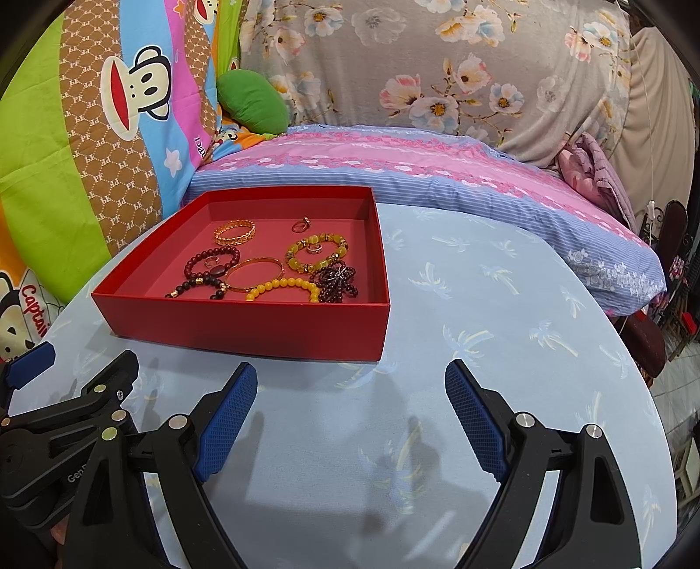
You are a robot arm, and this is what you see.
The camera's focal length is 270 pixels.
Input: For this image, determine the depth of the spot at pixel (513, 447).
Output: About 5.7 centimeters.
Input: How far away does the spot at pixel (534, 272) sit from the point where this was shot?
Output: It's about 28.1 centimeters away.
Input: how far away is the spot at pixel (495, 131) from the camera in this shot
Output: Its depth is about 94.1 centimeters.
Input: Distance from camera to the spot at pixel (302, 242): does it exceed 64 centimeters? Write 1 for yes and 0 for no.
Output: 0
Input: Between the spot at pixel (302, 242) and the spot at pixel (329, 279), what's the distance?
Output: Close to 8.2 centimeters.
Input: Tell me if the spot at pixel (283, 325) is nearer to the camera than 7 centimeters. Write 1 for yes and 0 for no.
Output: 0
